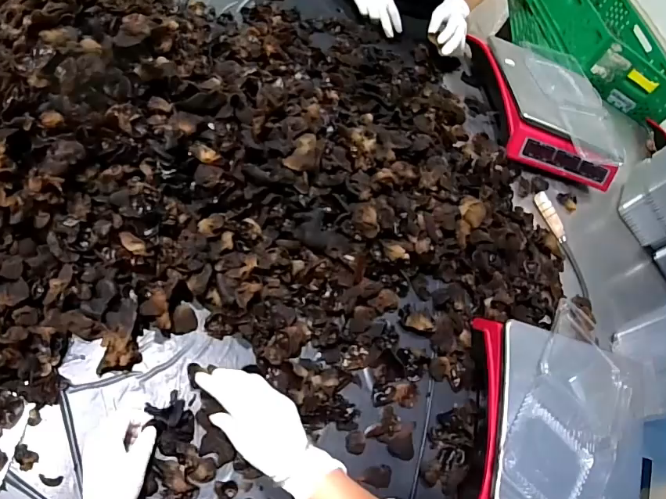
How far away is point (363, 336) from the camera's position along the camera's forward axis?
59.4 centimetres

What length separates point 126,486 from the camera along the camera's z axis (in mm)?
389

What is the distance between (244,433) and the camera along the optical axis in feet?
1.479

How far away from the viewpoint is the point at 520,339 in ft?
1.853

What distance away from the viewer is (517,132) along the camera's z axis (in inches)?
32.37

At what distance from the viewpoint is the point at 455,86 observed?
0.947 m

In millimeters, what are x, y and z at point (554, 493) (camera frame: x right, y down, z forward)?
(291, 271, 493)

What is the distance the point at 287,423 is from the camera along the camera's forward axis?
0.459 m

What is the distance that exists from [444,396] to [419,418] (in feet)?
0.167

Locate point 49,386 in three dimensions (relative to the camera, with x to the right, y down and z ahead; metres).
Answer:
(-0.308, 0.146, 0.446)

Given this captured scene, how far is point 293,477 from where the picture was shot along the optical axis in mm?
417

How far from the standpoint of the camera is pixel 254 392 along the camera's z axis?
1.571ft

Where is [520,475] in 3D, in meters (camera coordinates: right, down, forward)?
(0.231, 0.240, 0.483)
